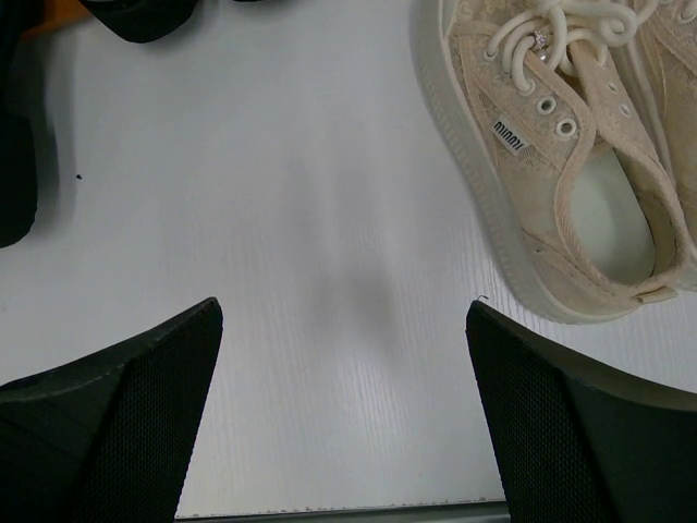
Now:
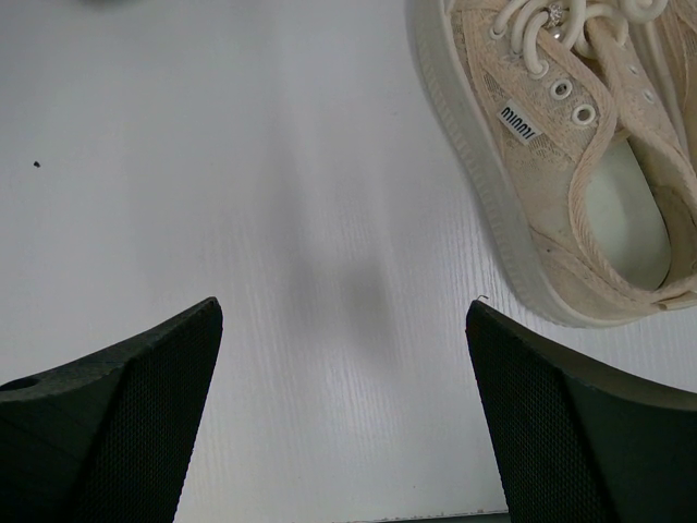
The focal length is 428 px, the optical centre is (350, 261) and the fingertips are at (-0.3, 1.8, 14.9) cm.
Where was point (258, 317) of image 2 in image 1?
[275, 315]
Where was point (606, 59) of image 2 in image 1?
[585, 78]
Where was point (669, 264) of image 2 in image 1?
[654, 261]
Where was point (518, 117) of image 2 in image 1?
[509, 130]
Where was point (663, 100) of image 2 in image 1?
[643, 113]
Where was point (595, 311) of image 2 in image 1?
[583, 306]
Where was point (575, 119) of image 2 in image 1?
[558, 131]
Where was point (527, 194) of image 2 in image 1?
[518, 199]
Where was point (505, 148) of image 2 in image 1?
[499, 158]
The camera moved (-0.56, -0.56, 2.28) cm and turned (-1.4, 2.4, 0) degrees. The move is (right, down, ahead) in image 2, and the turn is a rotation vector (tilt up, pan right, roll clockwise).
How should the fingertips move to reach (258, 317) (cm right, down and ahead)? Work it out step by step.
Match in image 1: (275, 315)
Lens distortion: small
With the camera's turn undone = (275, 315) rotated by (1.4, -2.4, 0) degrees = (257, 305)
Disparity in y = 305 − 317 = -12 px
Pixels from centre = 305 − 261 = 44 px
Depth = (focal length × move down − pixels from centre × move ahead) ÷ disparity = (428 × (-0.56) − 44 × 2.28) ÷ (-12) = (-239.68 − 100.32) ÷ (-12) = -340 ÷ (-12) = 28.3 cm
Right of the camera = (x − centre x) × depth ÷ focal length = (258 − 350) × 28.3 ÷ 428 = -6.1 cm
Down from the camera = (y − centre y) × depth ÷ focal length = (317 − 261) × 28.3 ÷ 428 = 3.7 cm
Offset = (right, down, depth) − fingertips = (-6.1, 3.7, 28.3) − (-0.3, 1.8, 14.9) = (-5.8, 1.9, 13.4) cm
If I closed now, would that point be between the fingertips? no
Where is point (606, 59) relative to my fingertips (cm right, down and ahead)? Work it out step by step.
Match in image 1: (585, 78)
Lens distortion: small
With the camera's turn undone = (585, 78) rotated by (1.4, -2.4, 0) degrees = (565, 70)
Disparity in x = 565 − 606 = -41 px
Pixels from centre = 565 − 350 = 215 px
Depth = (focal length × move right − pixels from centre × move ahead) ÷ disparity = (428 × (-0.56) − 215 × 2.28) ÷ (-41) = (-239.68 − 490.2) ÷ (-41) = -729.88 ÷ (-41) = 17.8 cm
Right of the camera ≈ 10.8 cm
Down from the camera ≈ -8.5 cm
Offset = (right, down, depth) − fingertips = (10.8, -8.5, 17.8) − (-0.3, 1.8, 14.9) = (11.1, -10.3, 2.9) cm
If I closed now, would that point be between the fingertips? no
